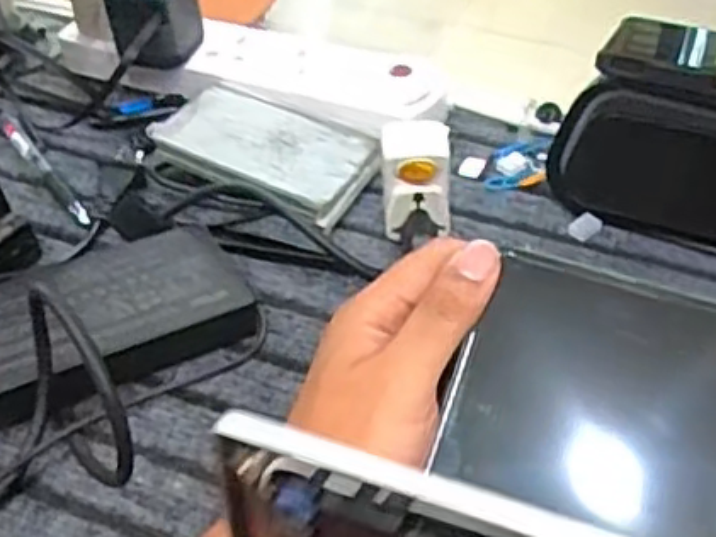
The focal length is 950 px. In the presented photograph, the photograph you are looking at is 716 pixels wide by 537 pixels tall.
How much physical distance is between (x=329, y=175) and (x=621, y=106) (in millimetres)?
165

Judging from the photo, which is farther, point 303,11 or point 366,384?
point 303,11

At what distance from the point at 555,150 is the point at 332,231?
132 millimetres

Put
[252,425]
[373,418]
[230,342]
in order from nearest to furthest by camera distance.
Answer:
[252,425] < [373,418] < [230,342]

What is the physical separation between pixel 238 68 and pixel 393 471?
48.8cm

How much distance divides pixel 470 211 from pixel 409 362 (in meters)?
0.23

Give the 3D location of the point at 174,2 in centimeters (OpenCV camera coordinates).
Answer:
(-11.3, -16.4, 58.4)

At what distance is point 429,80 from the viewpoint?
0.59m

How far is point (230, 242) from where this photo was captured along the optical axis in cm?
49.6

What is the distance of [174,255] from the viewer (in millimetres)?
479

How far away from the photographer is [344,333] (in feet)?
1.15

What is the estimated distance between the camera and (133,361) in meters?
0.45

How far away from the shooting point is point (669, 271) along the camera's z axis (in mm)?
505

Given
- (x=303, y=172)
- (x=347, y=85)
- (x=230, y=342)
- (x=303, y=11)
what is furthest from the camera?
(x=303, y=11)

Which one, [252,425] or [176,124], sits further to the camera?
[176,124]

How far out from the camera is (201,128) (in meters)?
0.56

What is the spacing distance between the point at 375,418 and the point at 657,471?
0.25 meters

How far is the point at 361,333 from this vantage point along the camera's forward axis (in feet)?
1.14

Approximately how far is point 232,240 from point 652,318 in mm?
223

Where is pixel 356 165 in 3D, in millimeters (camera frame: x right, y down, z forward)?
(-1, -60, 550)

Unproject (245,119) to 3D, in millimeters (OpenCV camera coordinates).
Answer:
(-67, -89, 569)

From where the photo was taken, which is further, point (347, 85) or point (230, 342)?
point (347, 85)

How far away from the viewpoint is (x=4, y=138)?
23.65 inches
